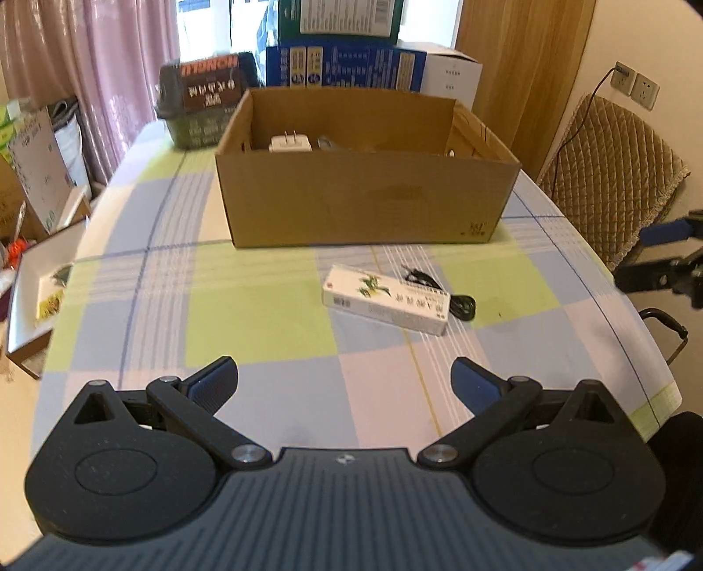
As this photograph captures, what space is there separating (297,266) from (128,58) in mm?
1547

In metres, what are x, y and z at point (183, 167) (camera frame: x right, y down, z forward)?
(-0.283, -0.193, 0.493)

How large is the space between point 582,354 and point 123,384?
0.489 metres

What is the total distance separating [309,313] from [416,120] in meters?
0.362

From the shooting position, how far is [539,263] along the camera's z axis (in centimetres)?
40.1

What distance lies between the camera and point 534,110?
82.2 cm

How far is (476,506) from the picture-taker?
0.143 feet

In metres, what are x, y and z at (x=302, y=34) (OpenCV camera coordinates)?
(-0.071, -0.395, 0.418)

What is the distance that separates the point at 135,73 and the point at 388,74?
136.2 centimetres

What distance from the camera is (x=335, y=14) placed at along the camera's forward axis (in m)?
0.397

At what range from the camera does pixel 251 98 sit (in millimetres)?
414

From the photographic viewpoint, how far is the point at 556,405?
2.99 inches

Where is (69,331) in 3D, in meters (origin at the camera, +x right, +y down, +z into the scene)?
(-0.318, 0.060, 0.269)

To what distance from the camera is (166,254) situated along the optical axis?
35.5 cm

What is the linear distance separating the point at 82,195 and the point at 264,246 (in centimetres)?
128.6

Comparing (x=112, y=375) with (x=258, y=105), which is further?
(x=258, y=105)

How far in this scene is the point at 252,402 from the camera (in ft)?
0.831

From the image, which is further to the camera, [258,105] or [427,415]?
[258,105]

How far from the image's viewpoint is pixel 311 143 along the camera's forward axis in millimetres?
487

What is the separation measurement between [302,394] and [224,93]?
0.493 meters
